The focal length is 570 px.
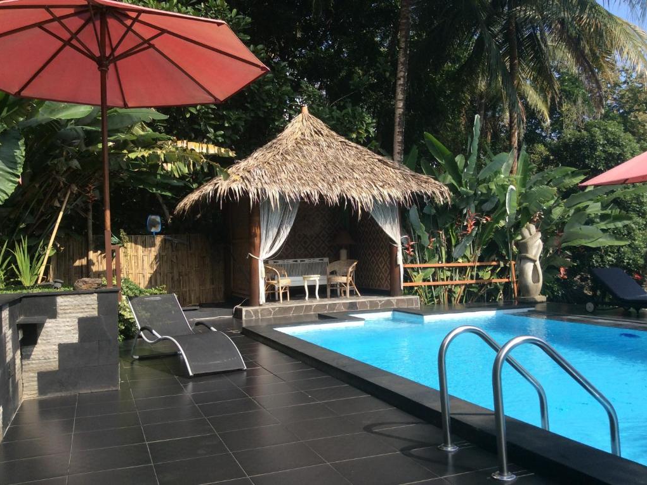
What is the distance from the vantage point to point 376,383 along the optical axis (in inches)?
178

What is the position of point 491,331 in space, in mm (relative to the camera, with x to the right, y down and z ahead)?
(2510, 1324, 8539)

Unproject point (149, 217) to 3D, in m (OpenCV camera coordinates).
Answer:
(-3.18, -0.45, 10.46)

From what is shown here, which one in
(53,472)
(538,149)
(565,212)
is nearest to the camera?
(53,472)

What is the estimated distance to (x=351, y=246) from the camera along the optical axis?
13000 mm

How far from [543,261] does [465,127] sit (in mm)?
8453

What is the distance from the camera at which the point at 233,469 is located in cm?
310

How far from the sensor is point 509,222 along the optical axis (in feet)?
36.2

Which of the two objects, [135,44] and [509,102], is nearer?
[135,44]

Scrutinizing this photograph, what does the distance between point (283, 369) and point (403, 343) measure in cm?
266

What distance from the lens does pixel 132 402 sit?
4.53m

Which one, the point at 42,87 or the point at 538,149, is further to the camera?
the point at 538,149

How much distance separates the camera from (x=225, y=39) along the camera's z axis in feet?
15.0

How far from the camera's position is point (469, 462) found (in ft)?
10.2

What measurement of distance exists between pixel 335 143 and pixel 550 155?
346 inches

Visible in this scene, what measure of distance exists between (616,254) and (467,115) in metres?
8.29

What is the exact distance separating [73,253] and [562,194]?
38.4ft

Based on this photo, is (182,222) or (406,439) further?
(182,222)

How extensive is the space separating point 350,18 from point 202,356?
40.5 ft

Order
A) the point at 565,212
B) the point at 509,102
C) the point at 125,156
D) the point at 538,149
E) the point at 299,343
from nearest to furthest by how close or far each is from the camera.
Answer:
the point at 299,343 < the point at 125,156 < the point at 565,212 < the point at 509,102 < the point at 538,149

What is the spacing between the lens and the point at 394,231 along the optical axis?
36.1 ft

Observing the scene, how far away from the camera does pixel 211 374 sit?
545 cm

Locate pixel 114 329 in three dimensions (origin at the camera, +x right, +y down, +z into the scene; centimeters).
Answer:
(-179, 75, 491)
